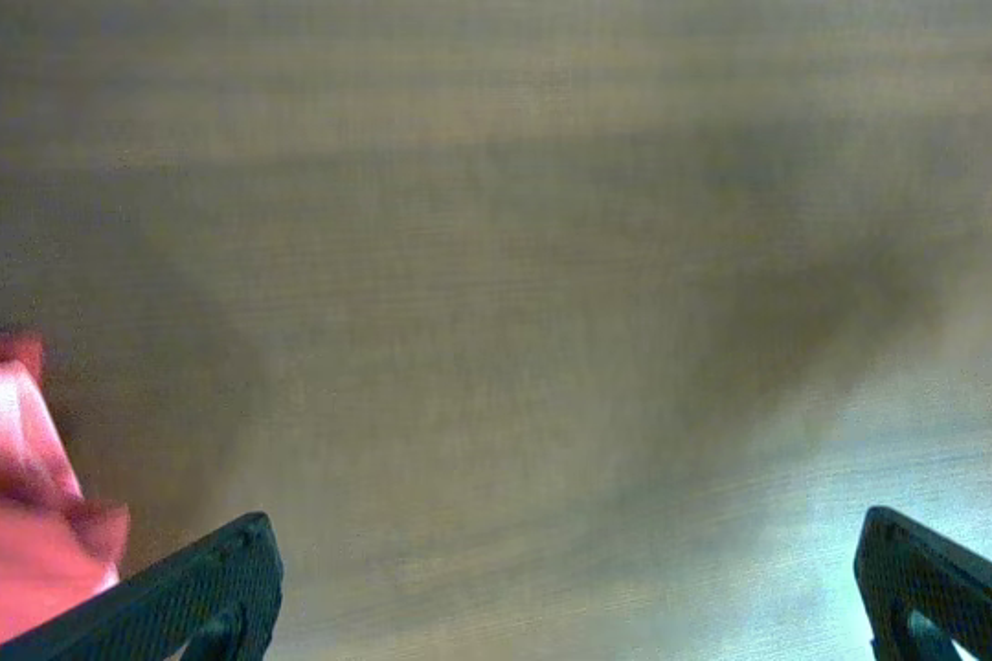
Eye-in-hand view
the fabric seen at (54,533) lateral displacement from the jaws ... 198 millimeters to the left.
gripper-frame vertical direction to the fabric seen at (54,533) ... Down.
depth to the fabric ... 226 millimeters.
